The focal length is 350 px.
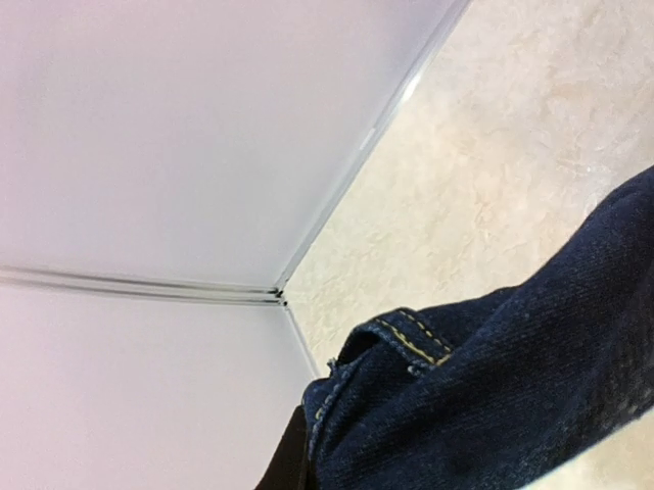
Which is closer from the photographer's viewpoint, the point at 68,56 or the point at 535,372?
the point at 535,372

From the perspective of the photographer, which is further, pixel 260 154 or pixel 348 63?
pixel 260 154

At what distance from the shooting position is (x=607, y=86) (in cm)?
25.7

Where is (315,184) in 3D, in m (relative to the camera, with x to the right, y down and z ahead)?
(-0.016, -0.094, 0.592)

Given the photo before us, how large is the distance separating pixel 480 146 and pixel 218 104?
34.0cm

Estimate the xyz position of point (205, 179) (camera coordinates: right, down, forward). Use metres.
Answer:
(-0.178, -0.090, 0.498)

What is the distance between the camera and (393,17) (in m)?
0.424

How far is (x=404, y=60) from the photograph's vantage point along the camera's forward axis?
0.480 metres

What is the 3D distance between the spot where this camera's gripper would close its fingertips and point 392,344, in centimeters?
3.0

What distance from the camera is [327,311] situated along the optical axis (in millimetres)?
575

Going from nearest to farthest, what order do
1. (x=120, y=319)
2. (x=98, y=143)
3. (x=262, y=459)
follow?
1. (x=98, y=143)
2. (x=262, y=459)
3. (x=120, y=319)

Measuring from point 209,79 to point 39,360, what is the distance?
18.72 inches

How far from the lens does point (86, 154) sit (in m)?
0.385

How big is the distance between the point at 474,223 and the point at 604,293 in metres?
0.303

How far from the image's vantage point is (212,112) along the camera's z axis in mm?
430

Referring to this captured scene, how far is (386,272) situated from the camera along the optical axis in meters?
0.485

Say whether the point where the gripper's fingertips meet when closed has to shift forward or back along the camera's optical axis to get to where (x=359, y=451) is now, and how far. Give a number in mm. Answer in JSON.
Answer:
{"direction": "back", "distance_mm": 26}

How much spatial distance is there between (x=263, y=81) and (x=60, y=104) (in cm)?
27.0

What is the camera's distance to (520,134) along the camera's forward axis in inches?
13.50

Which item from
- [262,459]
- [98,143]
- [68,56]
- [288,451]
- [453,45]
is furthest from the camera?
[262,459]

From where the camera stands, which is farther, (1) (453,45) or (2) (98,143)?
(1) (453,45)

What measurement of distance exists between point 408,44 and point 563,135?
27.7cm

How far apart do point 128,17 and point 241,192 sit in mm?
316

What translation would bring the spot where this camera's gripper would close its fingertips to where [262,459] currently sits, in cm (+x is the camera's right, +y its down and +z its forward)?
(-9.6, 28.8, 36.4)

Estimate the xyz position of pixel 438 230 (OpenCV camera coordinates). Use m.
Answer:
(0.144, -0.011, 0.423)

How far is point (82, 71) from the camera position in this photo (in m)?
0.313

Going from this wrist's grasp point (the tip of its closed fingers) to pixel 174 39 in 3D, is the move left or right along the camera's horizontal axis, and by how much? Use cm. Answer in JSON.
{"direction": "left", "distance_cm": 17.9}
